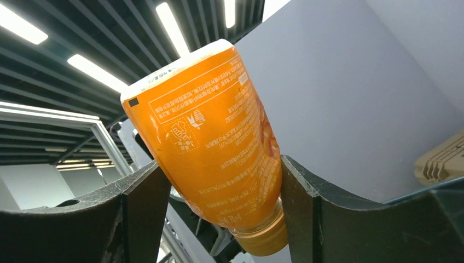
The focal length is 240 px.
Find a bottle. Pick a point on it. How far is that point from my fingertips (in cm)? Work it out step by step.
Where the fingertips would meet: pixel (227, 160), depth ≈ 14.9 cm
Bottle: pixel (192, 105), depth ≈ 10.1 cm
Ahead = object depth − fingertip depth = 10.1 − 14.9 = -4.8 cm
Right of the fingertips ≈ -1.3 cm
Down from the fingertips ≈ -2.9 cm
Total distance = √(ahead² + right² + down²) = √((-4.8)² + (-1.3)² + (-2.9)²) = 5.8 cm
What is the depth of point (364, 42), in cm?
80.7
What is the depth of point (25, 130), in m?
2.589
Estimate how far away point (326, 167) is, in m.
0.795
